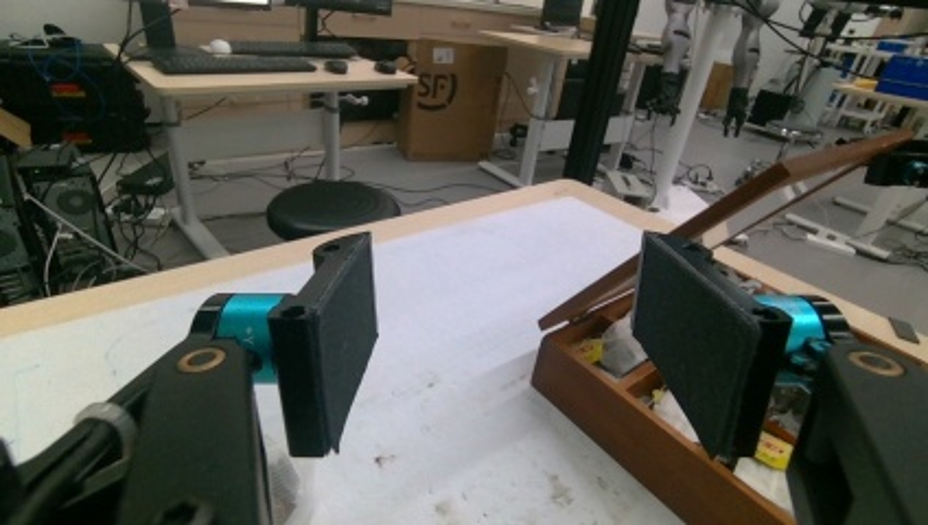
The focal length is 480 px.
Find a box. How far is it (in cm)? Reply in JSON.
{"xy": [449, 106], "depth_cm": 260.3}
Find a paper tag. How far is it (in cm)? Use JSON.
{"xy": [443, 53], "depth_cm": 244.3}
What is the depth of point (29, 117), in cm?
211.8
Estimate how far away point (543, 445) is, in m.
0.330
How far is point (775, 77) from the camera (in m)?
3.704
